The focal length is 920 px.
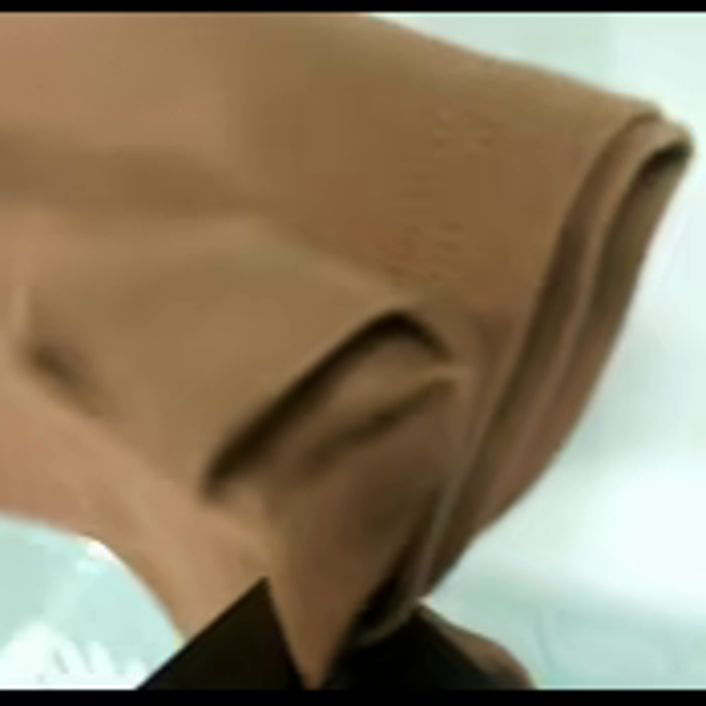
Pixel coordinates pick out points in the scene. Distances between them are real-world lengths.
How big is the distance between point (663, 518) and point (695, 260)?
0.069 metres

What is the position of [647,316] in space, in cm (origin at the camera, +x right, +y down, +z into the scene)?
(6.7, -0.8, 21.4)

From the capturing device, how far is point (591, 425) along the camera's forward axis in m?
0.232

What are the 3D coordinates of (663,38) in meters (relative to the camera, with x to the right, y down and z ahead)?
(0.062, -0.062, 0.191)

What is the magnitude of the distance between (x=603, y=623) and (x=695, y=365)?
0.277 ft

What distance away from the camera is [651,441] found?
0.227m

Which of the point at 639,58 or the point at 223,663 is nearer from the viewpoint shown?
the point at 223,663

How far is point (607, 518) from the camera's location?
0.792 ft

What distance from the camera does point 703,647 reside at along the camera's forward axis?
24.4 centimetres

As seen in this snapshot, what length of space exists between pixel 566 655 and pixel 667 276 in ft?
0.394

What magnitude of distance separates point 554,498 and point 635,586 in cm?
3.2

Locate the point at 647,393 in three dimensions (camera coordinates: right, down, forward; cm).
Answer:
(6.9, 1.0, 22.1)

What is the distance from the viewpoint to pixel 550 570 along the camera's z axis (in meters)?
0.257

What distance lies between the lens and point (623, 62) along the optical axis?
7.73 inches

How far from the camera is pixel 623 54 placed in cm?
19.6

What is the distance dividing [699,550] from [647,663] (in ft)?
0.140

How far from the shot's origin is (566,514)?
24.6 centimetres

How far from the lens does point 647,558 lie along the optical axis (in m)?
0.241

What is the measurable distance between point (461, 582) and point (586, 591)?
0.122 ft
